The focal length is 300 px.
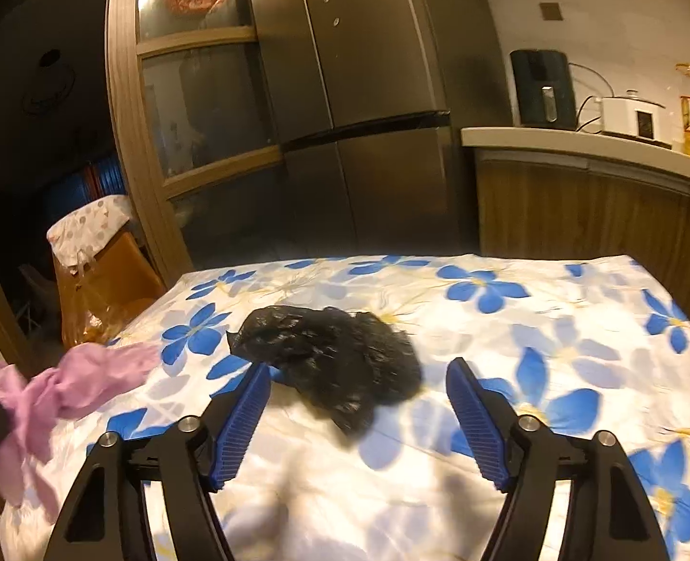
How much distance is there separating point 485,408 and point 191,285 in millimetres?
467

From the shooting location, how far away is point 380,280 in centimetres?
32.7

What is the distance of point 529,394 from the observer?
15.2 centimetres

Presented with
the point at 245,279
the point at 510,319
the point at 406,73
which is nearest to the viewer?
the point at 510,319

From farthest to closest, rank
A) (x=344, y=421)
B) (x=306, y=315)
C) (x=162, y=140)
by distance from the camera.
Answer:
(x=162, y=140) → (x=306, y=315) → (x=344, y=421)

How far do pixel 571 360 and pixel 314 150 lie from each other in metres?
0.99

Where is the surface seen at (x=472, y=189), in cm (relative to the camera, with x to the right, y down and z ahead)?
(36.0, -26.0, 76.2)

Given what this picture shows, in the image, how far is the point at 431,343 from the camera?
0.22 meters

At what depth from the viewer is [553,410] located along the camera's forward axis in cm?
13.5

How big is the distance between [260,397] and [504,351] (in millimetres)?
176

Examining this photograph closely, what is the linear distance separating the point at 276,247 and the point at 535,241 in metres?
1.02

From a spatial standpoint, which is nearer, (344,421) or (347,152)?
(344,421)

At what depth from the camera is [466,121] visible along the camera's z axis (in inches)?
27.39

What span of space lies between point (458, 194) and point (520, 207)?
17.6 centimetres

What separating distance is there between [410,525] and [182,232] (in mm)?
1124

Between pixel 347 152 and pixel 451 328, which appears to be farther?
pixel 347 152

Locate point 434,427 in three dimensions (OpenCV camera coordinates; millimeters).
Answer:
(52, 86, 153)

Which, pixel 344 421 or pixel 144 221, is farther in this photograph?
pixel 144 221

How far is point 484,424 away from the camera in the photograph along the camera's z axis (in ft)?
0.24

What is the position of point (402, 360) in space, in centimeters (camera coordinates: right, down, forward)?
(3.5, 5.0, 17.6)

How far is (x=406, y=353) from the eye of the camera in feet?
0.61

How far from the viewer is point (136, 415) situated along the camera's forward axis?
0.612ft

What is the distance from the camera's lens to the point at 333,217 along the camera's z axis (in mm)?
1056
